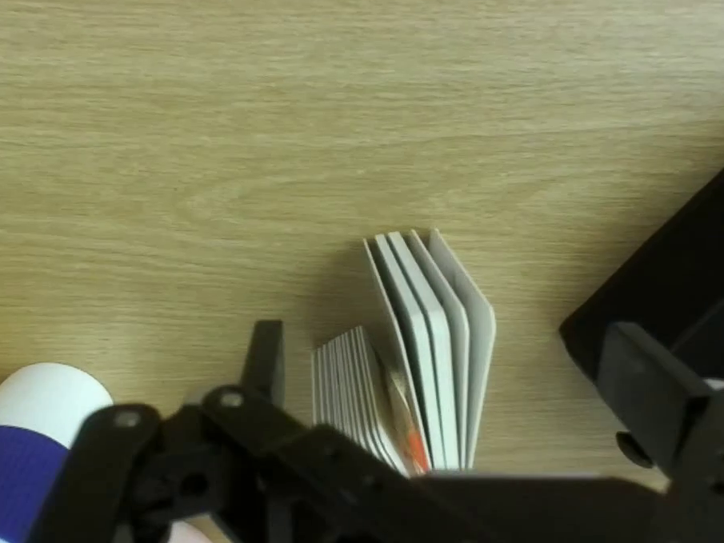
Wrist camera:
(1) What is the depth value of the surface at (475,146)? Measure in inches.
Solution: 11.6 inches
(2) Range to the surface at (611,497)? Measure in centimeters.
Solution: 9.3 centimeters
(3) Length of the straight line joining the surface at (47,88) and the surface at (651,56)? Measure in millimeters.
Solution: 282 millimeters
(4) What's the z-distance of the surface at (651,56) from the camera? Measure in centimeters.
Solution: 28.4 centimeters
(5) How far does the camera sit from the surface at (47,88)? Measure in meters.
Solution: 0.263 meters
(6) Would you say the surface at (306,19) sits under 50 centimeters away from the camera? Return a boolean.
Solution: true
